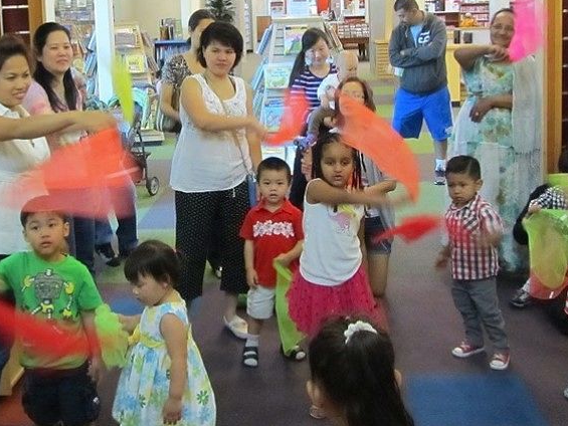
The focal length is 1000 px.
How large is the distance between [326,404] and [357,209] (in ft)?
7.35

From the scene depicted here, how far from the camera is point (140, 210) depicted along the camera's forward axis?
820 cm

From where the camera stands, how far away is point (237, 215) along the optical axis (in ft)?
15.2

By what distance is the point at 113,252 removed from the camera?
260 inches

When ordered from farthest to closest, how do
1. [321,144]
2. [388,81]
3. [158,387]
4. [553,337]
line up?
[388,81] → [553,337] → [321,144] → [158,387]

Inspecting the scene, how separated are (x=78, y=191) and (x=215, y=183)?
902 millimetres

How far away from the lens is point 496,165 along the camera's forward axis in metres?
5.93

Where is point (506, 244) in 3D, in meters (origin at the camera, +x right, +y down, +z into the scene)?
(1.30, 0.19, 6.00)

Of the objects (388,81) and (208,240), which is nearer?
(208,240)

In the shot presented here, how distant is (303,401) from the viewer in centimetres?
420

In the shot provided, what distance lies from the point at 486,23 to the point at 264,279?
15.3m

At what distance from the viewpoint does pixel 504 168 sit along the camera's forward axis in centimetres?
592

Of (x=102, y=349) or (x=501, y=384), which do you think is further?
(x=501, y=384)

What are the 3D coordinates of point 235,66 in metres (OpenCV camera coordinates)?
(-0.23, -0.70, 4.75)

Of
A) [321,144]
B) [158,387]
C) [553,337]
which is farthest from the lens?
[553,337]

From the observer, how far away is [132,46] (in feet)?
38.6

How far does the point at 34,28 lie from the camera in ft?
20.7

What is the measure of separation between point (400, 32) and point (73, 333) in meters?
6.25

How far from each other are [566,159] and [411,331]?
113cm

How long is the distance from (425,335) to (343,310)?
3.46ft

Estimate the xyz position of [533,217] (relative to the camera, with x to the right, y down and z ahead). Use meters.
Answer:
(1.18, 0.02, 4.86)

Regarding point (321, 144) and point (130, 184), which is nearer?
point (321, 144)

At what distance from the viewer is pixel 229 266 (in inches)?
189
